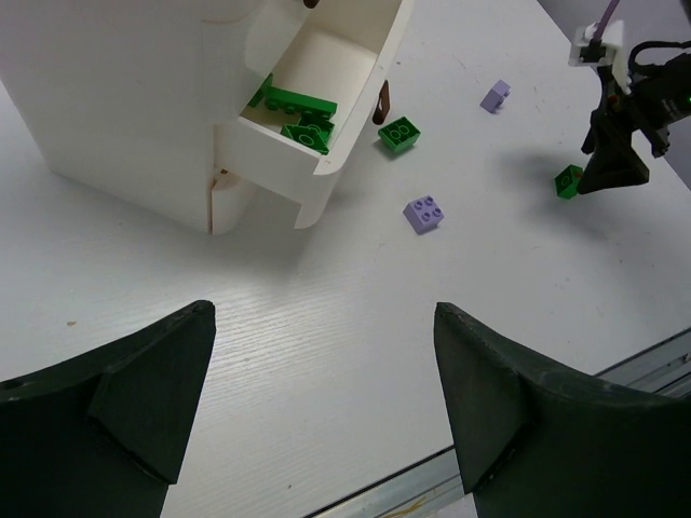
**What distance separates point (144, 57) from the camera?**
25.1 centimetres.

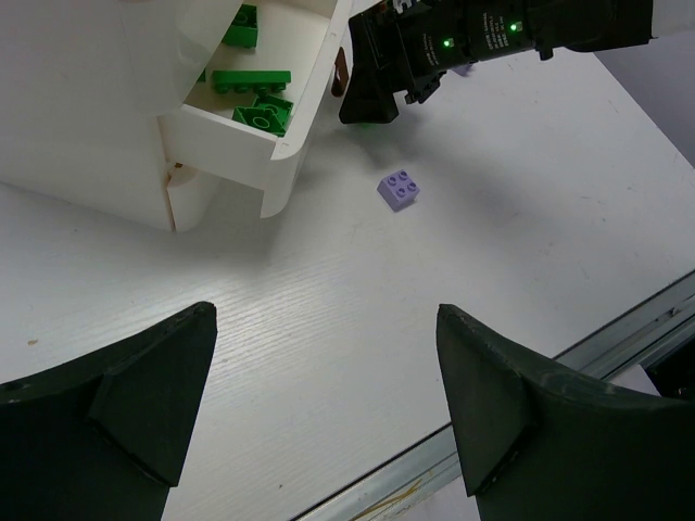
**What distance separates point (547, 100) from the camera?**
61.3 centimetres.

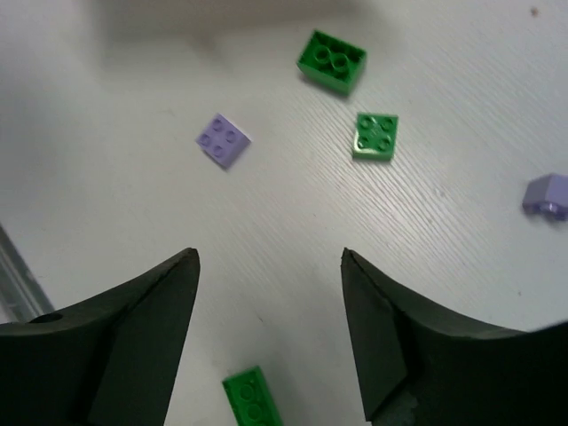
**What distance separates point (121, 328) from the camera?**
7.8 centimetres.

